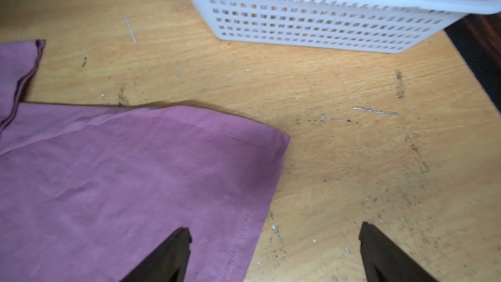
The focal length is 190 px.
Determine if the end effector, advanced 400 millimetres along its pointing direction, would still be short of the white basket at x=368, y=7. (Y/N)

N.

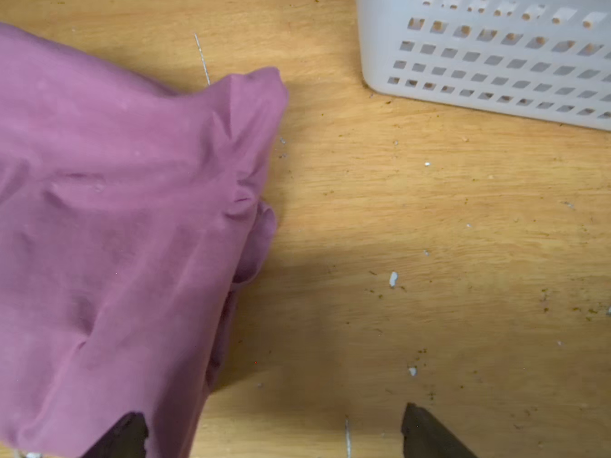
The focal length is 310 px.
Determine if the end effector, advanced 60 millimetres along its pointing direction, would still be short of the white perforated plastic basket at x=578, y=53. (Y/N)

Y.

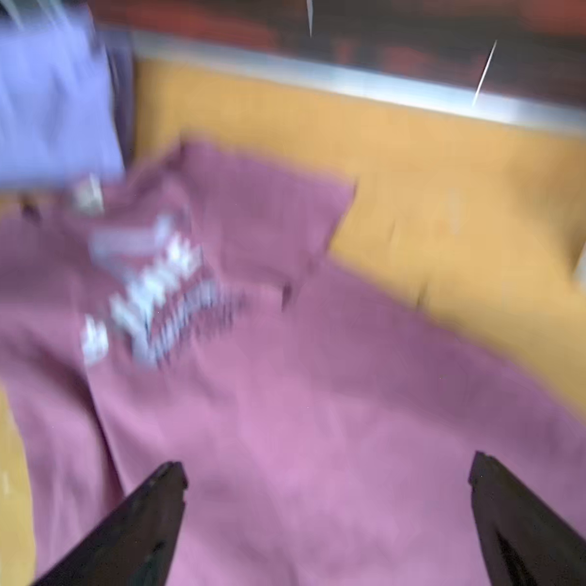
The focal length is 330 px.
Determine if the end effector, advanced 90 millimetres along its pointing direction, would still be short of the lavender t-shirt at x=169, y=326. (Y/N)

Y.

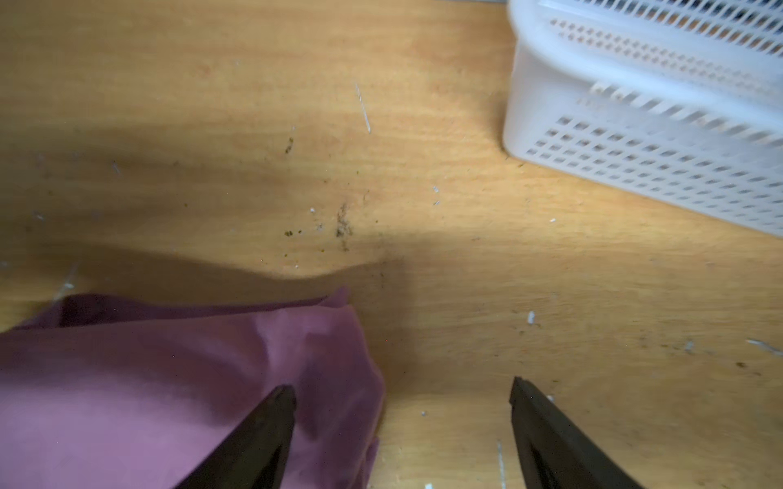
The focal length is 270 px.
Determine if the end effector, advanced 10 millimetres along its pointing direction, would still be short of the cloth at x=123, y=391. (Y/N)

Y.

